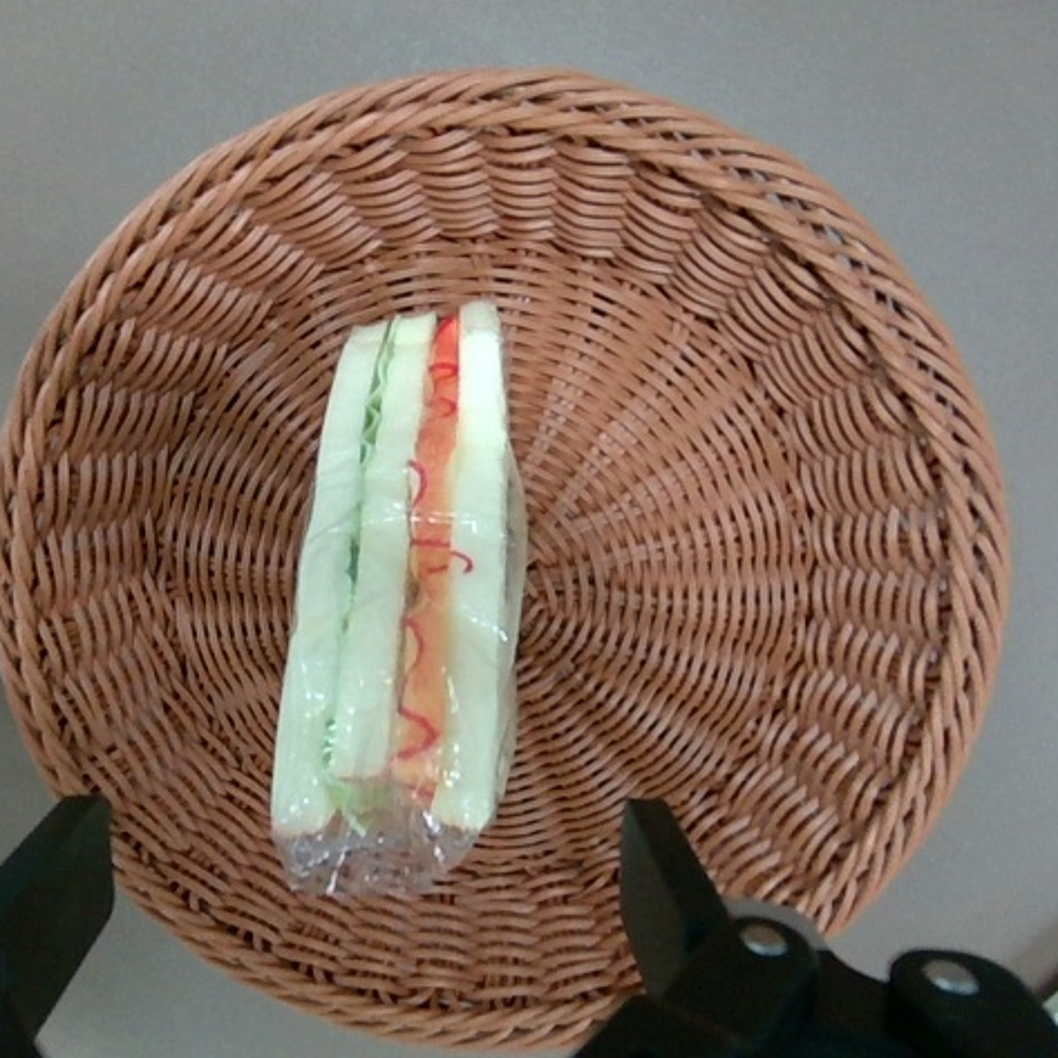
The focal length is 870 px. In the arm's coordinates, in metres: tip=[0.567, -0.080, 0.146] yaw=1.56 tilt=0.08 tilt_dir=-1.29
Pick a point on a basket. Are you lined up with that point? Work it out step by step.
Basket: pixel (768, 546)
Going straight down, the gripper lands at: (386, 763)
Offset right in the picture: about 0.110 m
Offset up in the picture: about 0.024 m
Picture right, in the arm's axes = (cos(yaw), sin(yaw)) = (cos(1.56), sin(1.56)) = (0.011, 1.000)
Picture up, in the arm's axes = (-sin(yaw), cos(yaw)) = (-1.000, 0.011)
Move = offset right * picture right + offset up * picture up = 0.110 * (0.011, 1.000) + 0.024 * (-1.000, 0.011) = (-0.023, 0.110) m
New position = tip + move = (0.567, -0.080) + (-0.023, 0.110) = (0.544, 0.030) m
Length of the move = sqrt((-0.023)^2 + 0.110^2) = 0.112 m
Lined up (within 0.02 m)? 0.112 >= 0.02, so no
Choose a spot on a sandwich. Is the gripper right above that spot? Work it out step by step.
Sandwich: pixel (405, 600)
Going straight down, the gripper lands at: (386, 763)
Offset right in the picture: about 0.002 m
Offset up in the picture: about 0.029 m
Picture right, in the arm's axes = (cos(yaw), sin(yaw)) = (cos(1.56), sin(1.56)) = (0.011, 1.000)
Picture up, in the arm's axes = (-sin(yaw), cos(yaw)) = (-1.000, 0.011)
Move = offset right * picture right + offset up * picture up = 0.002 * (0.011, 1.000) + 0.029 * (-1.000, 0.011) = (-0.029, 0.002) m
New position = tip + move = (0.567, -0.080) + (-0.029, 0.002) = (0.538, -0.078) m
Length of the move = sqrt((-0.029)^2 + 0.002^2) = 0.029 m
Lined up (within 0.02 m)? 0.029 >= 0.02, so no
